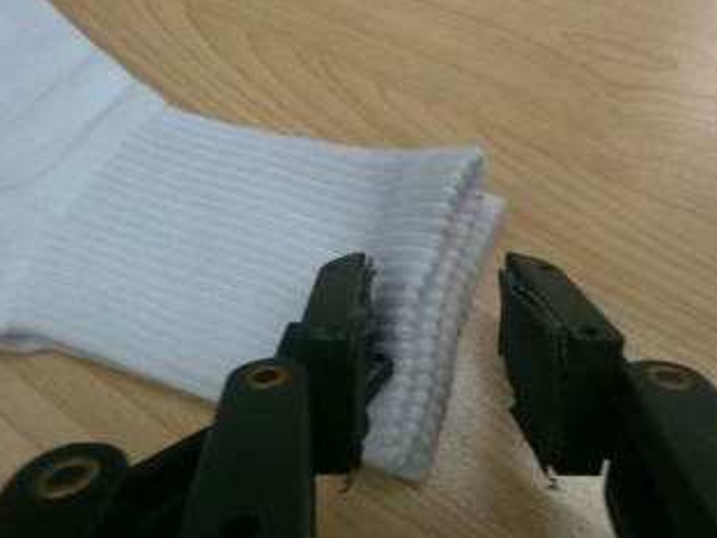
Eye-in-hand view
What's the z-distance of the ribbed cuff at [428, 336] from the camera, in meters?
The depth is 0.090 m.

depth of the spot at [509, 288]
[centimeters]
Roughly 8.8 cm from the viewpoint.

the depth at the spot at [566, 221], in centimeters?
It's 12.9 cm away.

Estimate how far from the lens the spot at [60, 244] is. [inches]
Looks like 5.2 in.

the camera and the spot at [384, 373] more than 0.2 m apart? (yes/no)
no

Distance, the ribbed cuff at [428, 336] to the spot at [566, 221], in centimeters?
Just about 6.2 cm.

